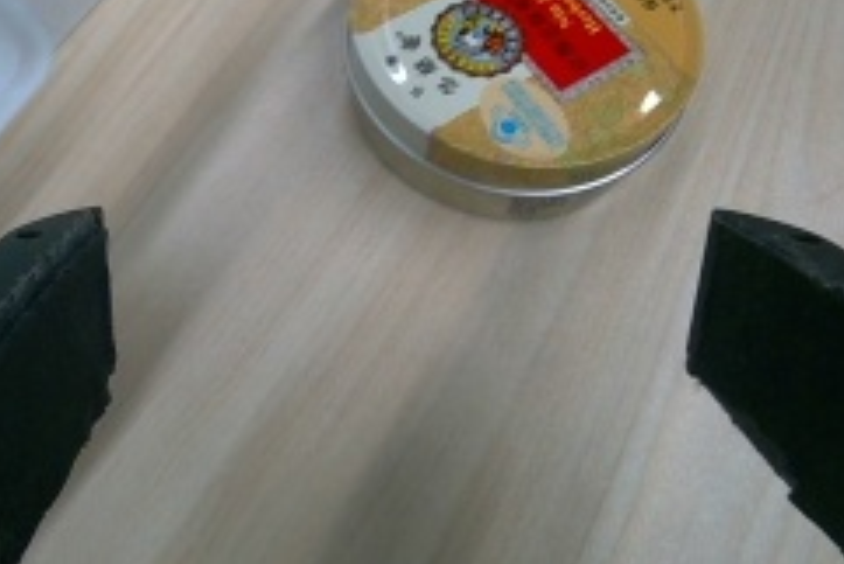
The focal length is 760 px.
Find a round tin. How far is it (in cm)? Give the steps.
Position in the image: (523, 19)
Endpoints: (351, 50), (702, 50)
Size in the image = 702 − 351 = 351 px
Actual size ≈ 6.8 cm
Depth = focal length × actual size / size in the image = 760 × 6.8 / 351 = 14.7 cm
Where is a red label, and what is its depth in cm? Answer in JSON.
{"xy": [576, 47], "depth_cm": 14.7}
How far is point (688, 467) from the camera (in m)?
0.140
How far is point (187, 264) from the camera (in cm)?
15.4
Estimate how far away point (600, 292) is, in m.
0.153
